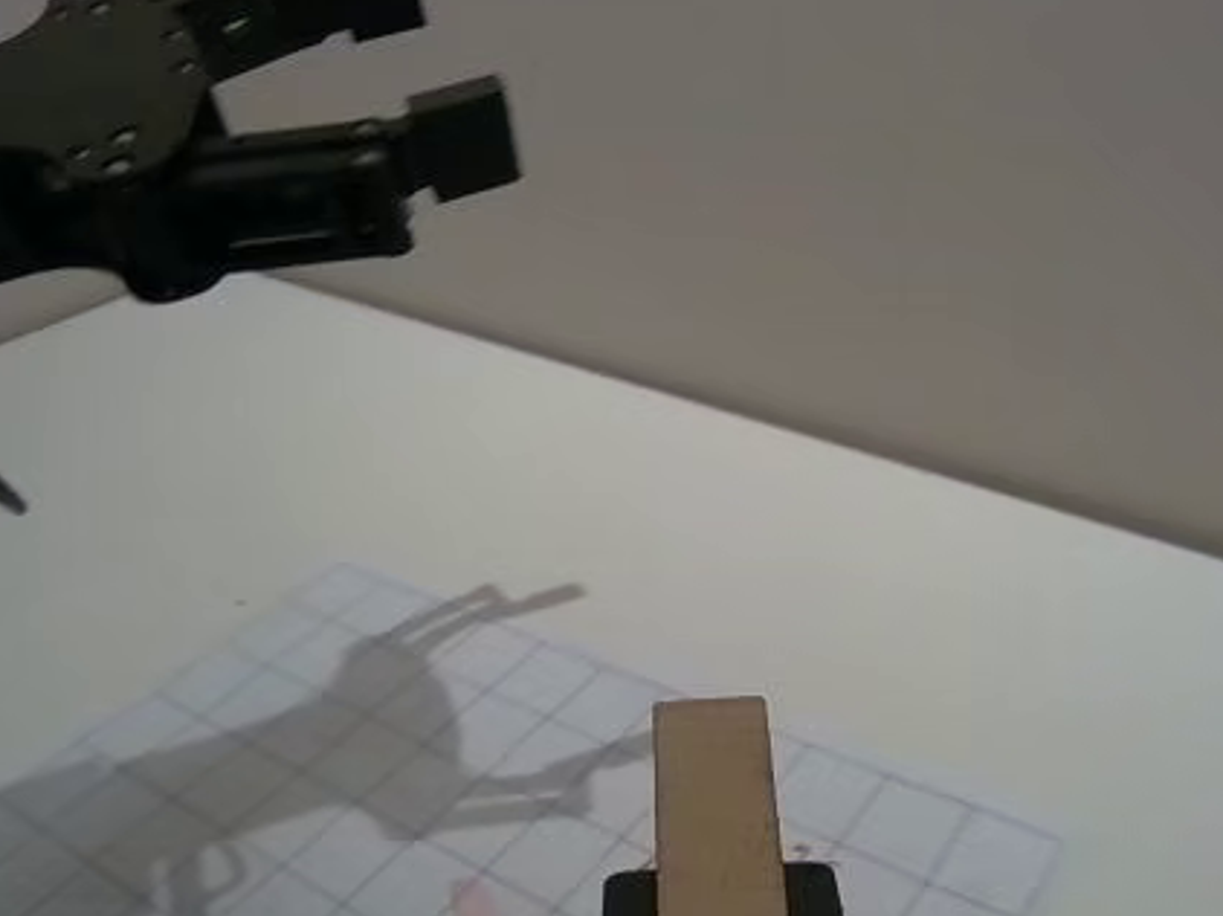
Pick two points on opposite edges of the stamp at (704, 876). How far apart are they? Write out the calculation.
Real size ≈ 1.8 cm
Edge pixels: (660, 879), (784, 871)
Size in pixels = √((784 − 660)² + (879 − 871)²) = 124 px
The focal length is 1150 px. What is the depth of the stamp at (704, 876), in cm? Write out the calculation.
Distance = focal length × real size / size in pixels = 1150 × 1.8 / 124 = 16.7 cm
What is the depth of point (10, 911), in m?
0.320
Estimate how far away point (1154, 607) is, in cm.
37.3
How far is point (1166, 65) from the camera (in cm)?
32.3
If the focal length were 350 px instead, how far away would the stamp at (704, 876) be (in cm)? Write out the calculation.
Distance = focal length × real size / size in pixels = 350 × 1.8 / 124 = 5.1 cm
